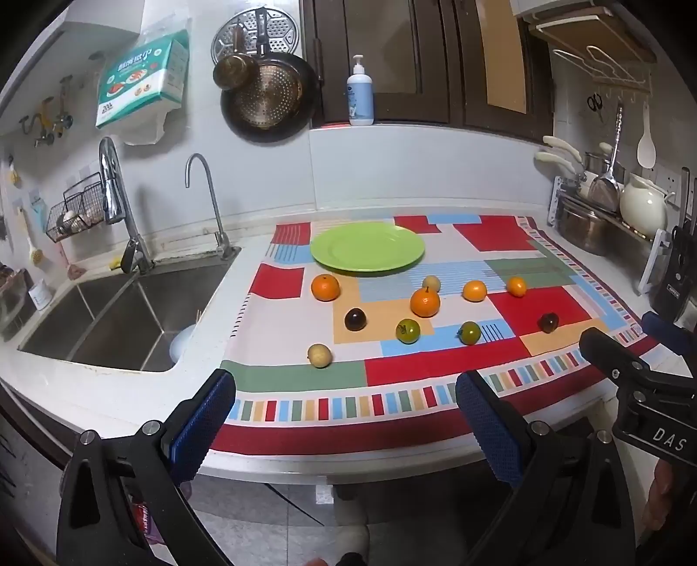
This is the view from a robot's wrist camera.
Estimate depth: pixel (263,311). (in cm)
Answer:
37.5 cm
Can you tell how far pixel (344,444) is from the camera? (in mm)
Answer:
211 mm
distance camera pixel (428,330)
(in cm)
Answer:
32.6 cm
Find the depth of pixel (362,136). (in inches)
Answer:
21.1 in
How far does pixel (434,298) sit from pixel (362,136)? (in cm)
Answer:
42.6 cm
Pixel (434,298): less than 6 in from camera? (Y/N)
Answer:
N
